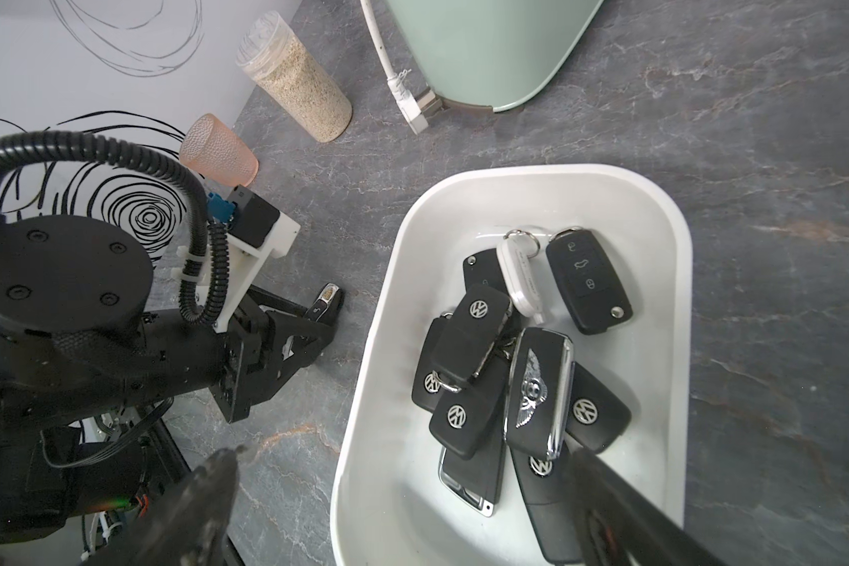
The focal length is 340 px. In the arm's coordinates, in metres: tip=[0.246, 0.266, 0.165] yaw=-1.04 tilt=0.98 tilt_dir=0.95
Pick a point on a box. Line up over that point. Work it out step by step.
Box: pixel (683, 277)
Spot straight below the gripper: (517, 436)
Gap right in the picture ≈ 0.089 m
Gap up in the picture ≈ 0.065 m
Picture right, in the arm's axes = (cos(yaw), sin(yaw)) = (cos(-1.04), sin(-1.04)) = (0.506, -0.862)
Picture up, in the arm's axes = (-sin(yaw), cos(yaw)) = (0.862, 0.506)
Move = gap right · picture right + gap up · picture up = 0.089 · (0.506, -0.862) + 0.065 · (0.862, 0.506) = (0.101, -0.044) m
Target = tip + move = (0.246, 0.266) + (0.101, -0.044) = (0.347, 0.222) m
Distance to move = √(0.101² + (-0.044)²) = 0.110 m
Already lined up (within 0.02 m)? 0.110 ≥ 0.02, so no
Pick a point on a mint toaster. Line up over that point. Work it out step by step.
Mint toaster: pixel (480, 29)
Spot straight below the gripper: (517, 436)
Gap right in the picture ≈ 0.017 m (as if seen from straight overhead; perspective puts the point's pixel left of the landing spot)
Gap up in the picture ≈ 0.242 m
Picture right, in the arm's axes = (cos(yaw), sin(yaw)) = (cos(-1.04), sin(-1.04)) = (0.506, -0.862)
Picture up, in the arm's axes = (-sin(yaw), cos(yaw)) = (0.862, 0.506)
Move = gap right · picture right + gap up · picture up = 0.017 · (0.506, -0.862) + 0.242 · (0.862, 0.506) = (0.217, 0.108) m
Target = tip + move = (0.246, 0.266) + (0.217, 0.108) = (0.463, 0.374) m
Distance to move = √(0.217² + 0.108²) = 0.242 m
Already lined up (within 0.02 m)? 0.242 ≥ 0.02, so no
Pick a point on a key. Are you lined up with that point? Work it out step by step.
Key: pixel (325, 301)
Spot straight below the gripper: (517, 436)
Gap right in the picture ≈ -0.177 m
Gap up in the picture ≈ 0.105 m
Picture right, in the arm's axes = (cos(yaw), sin(yaw)) = (cos(-1.04), sin(-1.04)) = (0.506, -0.862)
Picture up, in the arm's axes = (-sin(yaw), cos(yaw)) = (0.862, 0.506)
Move = gap right · picture right + gap up · picture up = -0.177 · (0.506, -0.862) + 0.105 · (0.862, 0.506) = (0.001, 0.206) m
Target = tip + move = (0.246, 0.266) + (0.001, 0.206) = (0.247, 0.472) m
Distance to move = √(0.001² + 0.206²) = 0.206 m
Lined up (within 0.02 m)? 0.206 ≥ 0.02, so no
